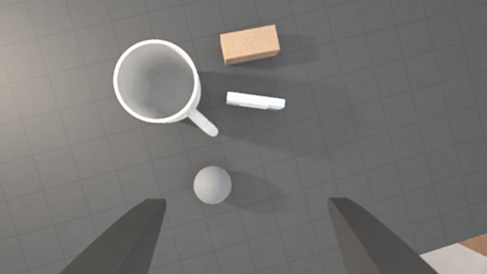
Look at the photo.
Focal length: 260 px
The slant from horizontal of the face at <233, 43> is 0 degrees.
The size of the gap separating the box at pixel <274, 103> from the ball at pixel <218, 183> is 75 millimetres.
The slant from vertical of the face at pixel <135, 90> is 4 degrees.
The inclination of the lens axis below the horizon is 85 degrees.
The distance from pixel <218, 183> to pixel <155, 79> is 142 millimetres.
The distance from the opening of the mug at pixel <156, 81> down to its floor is 79 millimetres.
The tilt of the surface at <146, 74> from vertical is 6 degrees.
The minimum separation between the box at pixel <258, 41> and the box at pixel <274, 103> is 38 millimetres.
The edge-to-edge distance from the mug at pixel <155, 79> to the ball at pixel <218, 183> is 38 millimetres.
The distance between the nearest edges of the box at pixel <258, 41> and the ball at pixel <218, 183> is 122 millimetres.
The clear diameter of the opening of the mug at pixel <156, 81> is 67 millimetres.
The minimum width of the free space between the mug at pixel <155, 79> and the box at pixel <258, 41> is 38 millimetres.
